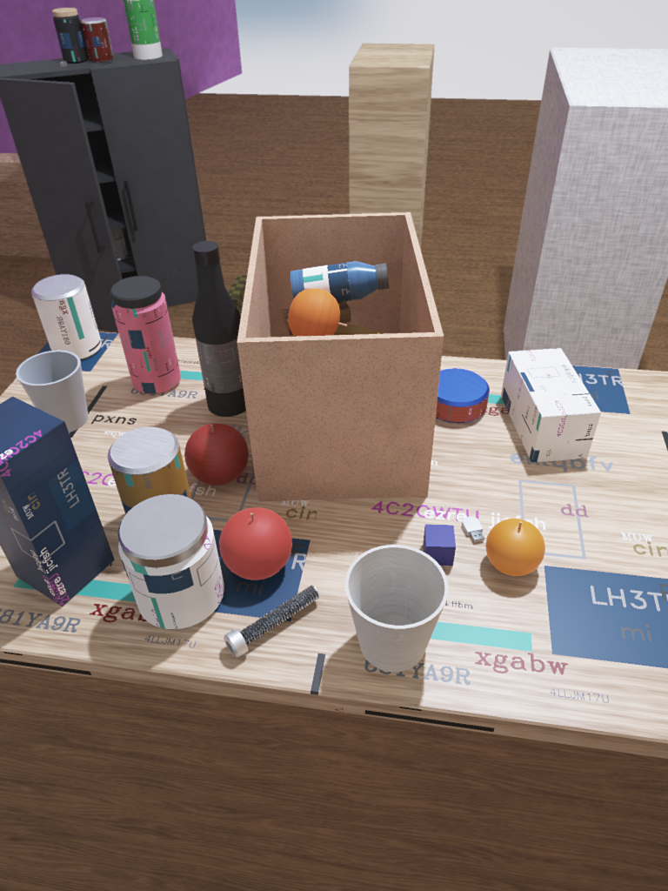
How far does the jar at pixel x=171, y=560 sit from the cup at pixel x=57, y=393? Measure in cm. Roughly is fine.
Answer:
36 cm
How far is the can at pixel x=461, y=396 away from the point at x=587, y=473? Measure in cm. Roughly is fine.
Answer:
18 cm
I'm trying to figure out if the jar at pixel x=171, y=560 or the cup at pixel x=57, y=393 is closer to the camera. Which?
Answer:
the jar
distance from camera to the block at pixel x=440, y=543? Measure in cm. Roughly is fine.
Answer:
71 cm
